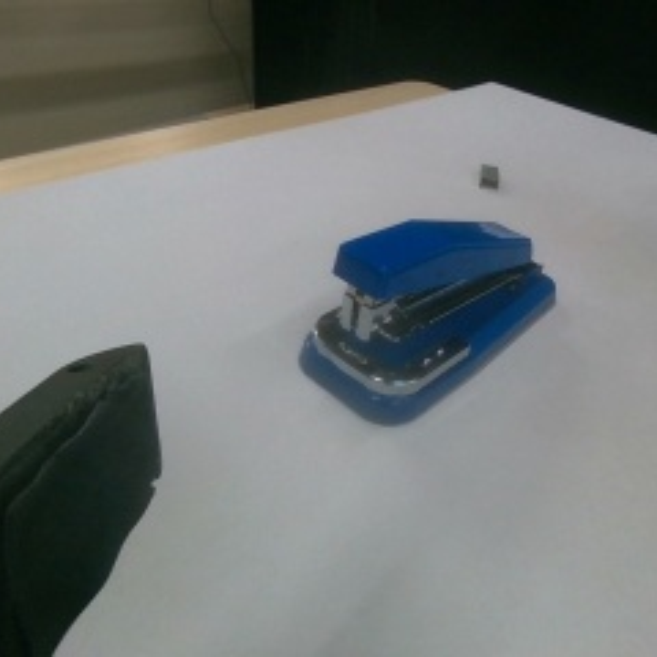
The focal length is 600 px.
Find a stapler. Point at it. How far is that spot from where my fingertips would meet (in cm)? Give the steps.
Where the fingertips would meet: at (423, 368), depth ≈ 11.4 cm
Stapler: at (450, 291), depth ≈ 25.1 cm
Forward = object depth − fingertip depth = 25.1 − 11.4 = 13.7 cm
Right of the fingertips ≈ 2.3 cm
Down from the fingertips ≈ -2.3 cm
Straight-line distance = √(forward² + right² + down²) = √(13.7² + 2.3² + (-2.3)²) = 14.1 cm
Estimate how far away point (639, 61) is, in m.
0.873
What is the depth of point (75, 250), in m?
0.298
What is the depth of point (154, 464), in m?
0.084
